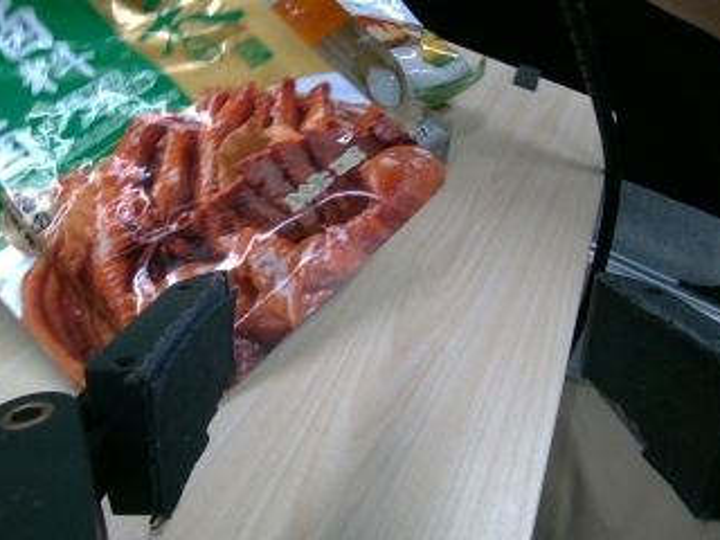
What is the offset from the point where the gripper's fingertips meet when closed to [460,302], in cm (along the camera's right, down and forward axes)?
(3.7, 0.8, 11.9)

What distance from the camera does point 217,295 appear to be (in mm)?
89

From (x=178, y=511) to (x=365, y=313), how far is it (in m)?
0.105

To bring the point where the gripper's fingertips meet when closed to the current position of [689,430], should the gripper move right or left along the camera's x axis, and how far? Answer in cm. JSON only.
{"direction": "right", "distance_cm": 3.8}

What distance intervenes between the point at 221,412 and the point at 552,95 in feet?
1.265

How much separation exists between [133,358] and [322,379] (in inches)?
5.08

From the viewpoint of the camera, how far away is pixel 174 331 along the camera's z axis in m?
0.075

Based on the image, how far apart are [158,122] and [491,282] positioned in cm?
17.1

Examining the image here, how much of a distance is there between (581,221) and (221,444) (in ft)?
0.792

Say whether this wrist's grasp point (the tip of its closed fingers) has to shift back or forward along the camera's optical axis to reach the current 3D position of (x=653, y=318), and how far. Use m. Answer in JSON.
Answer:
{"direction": "back", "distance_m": 0.034}

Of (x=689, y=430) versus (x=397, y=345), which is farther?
(x=397, y=345)

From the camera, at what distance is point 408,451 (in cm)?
17.8

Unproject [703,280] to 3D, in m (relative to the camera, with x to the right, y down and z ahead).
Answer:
(0.932, 0.028, 1.304)

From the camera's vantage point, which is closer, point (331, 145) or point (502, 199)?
point (331, 145)

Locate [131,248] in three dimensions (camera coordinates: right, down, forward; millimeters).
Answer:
(-86, -8, 184)

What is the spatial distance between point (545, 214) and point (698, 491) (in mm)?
242

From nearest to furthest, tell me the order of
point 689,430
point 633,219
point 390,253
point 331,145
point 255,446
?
point 689,430
point 255,446
point 331,145
point 390,253
point 633,219

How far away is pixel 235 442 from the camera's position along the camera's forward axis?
0.169 meters

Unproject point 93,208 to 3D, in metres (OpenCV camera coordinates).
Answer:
(-0.102, -0.024, 0.188)

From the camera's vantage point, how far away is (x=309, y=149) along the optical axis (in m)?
0.215

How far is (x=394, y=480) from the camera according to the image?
0.170m

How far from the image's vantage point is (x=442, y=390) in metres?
0.197

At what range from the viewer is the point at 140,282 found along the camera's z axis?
18.0 centimetres

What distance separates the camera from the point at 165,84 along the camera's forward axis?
0.218m

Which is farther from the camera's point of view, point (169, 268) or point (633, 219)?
point (633, 219)

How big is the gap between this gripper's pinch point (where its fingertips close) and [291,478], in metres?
0.087

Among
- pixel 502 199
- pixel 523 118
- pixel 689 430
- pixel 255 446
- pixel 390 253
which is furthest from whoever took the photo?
pixel 523 118
